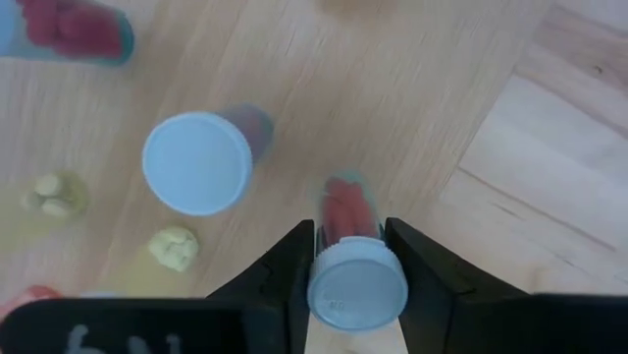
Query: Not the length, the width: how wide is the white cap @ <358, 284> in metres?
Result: 0.025
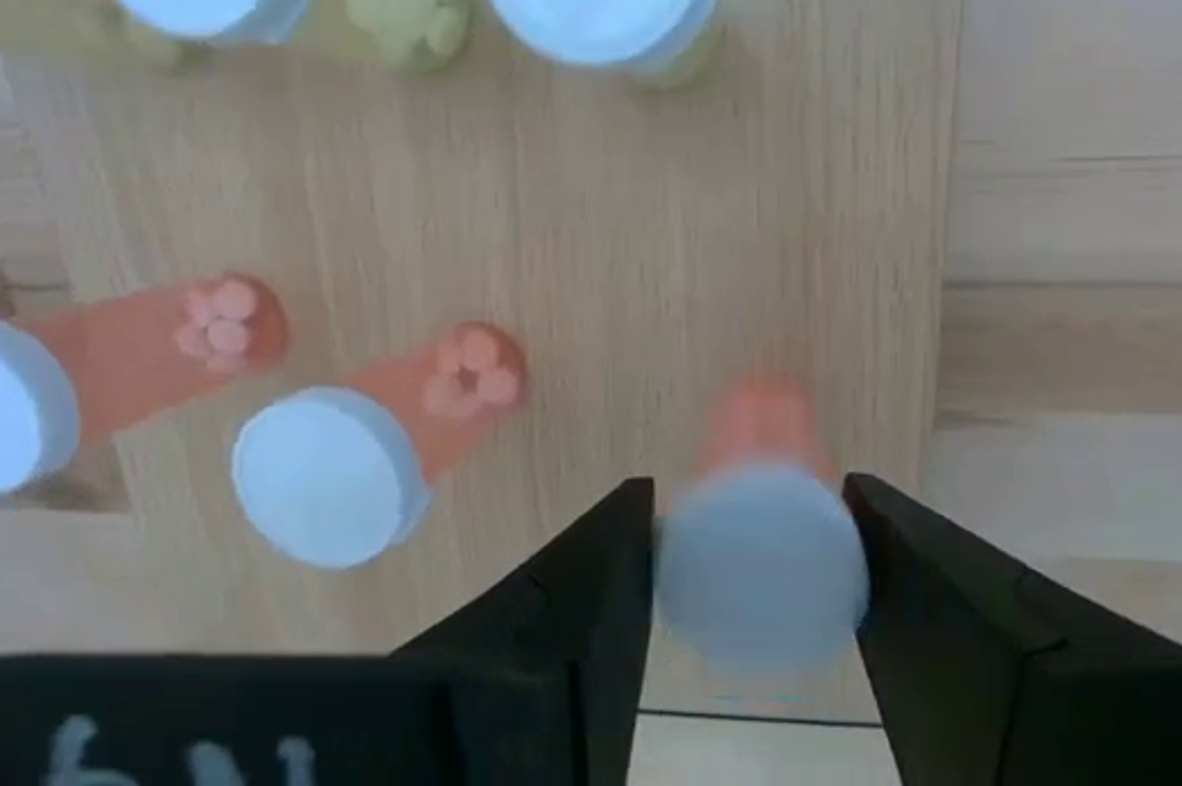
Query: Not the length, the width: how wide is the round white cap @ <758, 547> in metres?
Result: 0.025
